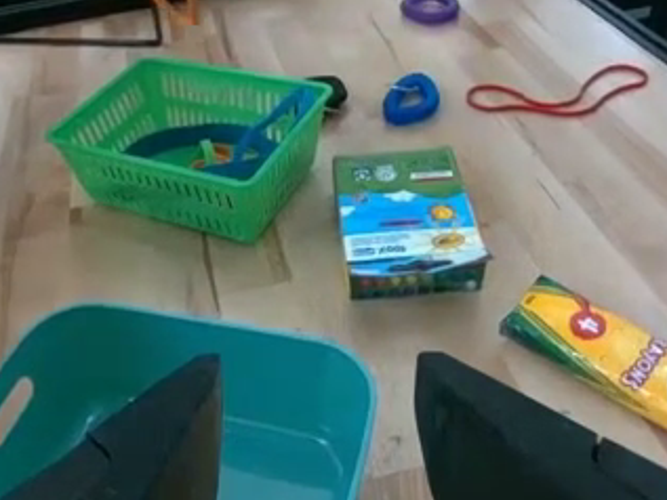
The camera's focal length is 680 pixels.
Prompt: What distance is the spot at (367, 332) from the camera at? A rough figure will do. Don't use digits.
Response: thirty-five centimetres

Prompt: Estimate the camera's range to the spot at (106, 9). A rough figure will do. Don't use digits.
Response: sixty-nine centimetres

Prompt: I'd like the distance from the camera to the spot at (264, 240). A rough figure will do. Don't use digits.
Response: forty-one centimetres

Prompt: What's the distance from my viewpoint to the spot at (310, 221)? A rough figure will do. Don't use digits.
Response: forty-two centimetres

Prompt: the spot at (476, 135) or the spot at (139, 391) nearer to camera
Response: the spot at (139, 391)

